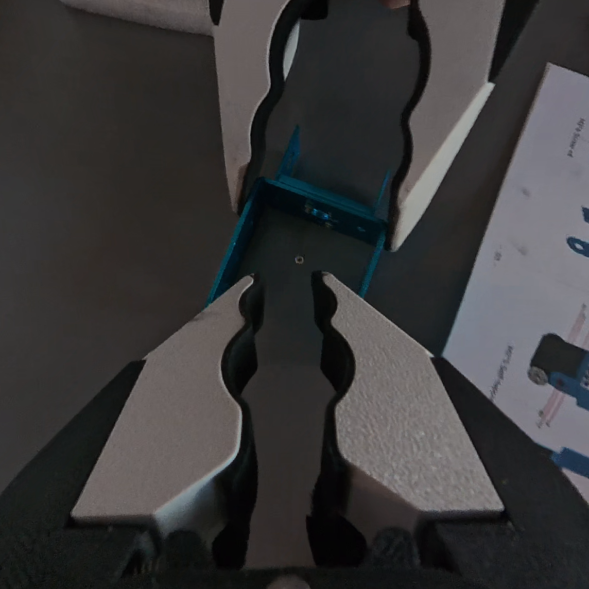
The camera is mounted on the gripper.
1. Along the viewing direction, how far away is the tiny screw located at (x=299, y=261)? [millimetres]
~187 mm.
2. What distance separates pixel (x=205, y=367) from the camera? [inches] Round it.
~4 in.
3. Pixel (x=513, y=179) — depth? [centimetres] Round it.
~19 cm.
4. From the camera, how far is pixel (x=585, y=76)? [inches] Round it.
~8 in.
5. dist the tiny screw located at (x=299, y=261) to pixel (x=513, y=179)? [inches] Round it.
~4 in.
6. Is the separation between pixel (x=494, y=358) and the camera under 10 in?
Yes.
